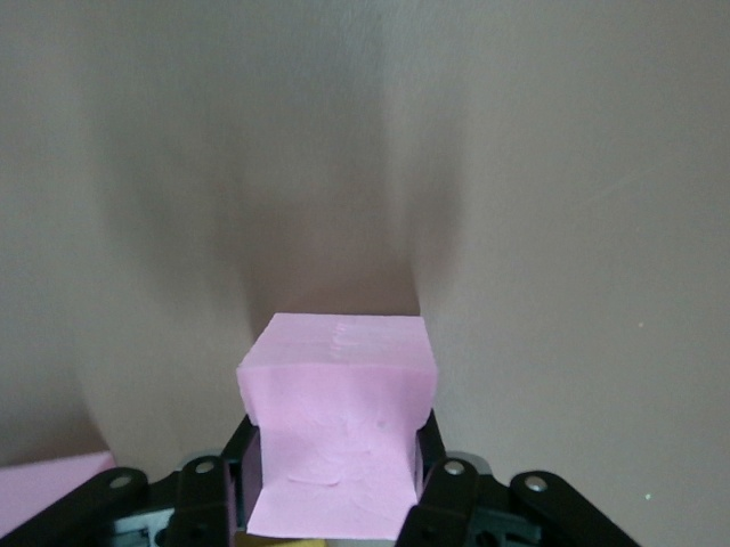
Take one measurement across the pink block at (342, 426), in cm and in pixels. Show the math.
Real size ≈ 5.1 cm
Endpoints: (256, 424), (416, 428)
Size in pixels = √((416 - 256)² + (428 - 424)²) = 160 px
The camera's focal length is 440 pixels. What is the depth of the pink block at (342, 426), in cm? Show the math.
Depth = focal length · real size / size in pixels = 440 · 5.1 / 160 = 14.0 cm
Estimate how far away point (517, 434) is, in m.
0.213
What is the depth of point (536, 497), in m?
0.103
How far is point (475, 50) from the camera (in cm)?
16.7
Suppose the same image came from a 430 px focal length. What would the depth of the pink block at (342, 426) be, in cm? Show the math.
Depth = focal length · real size / size in pixels = 430 · 5.1 / 160 = 13.7 cm
